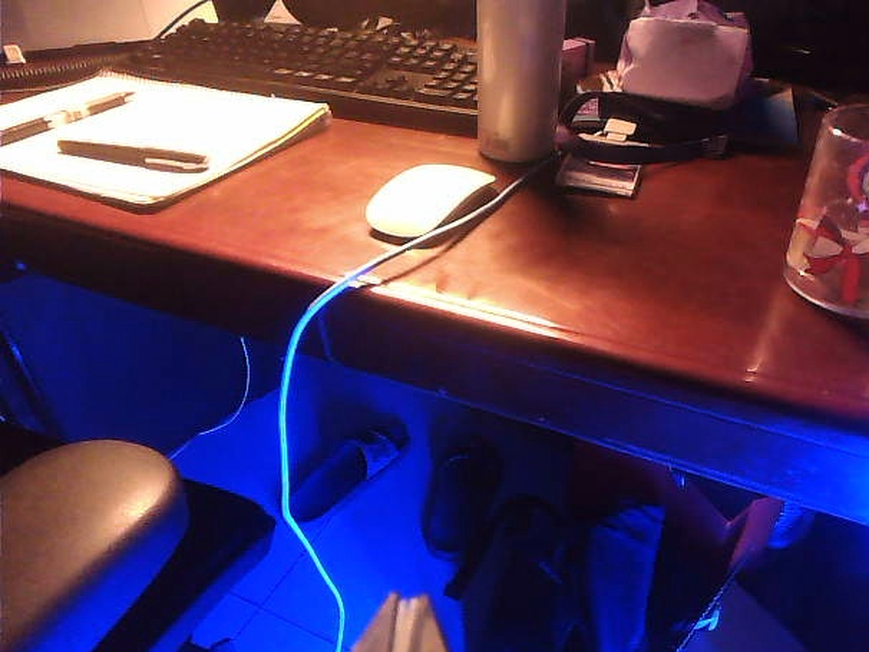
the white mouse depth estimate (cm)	45.1
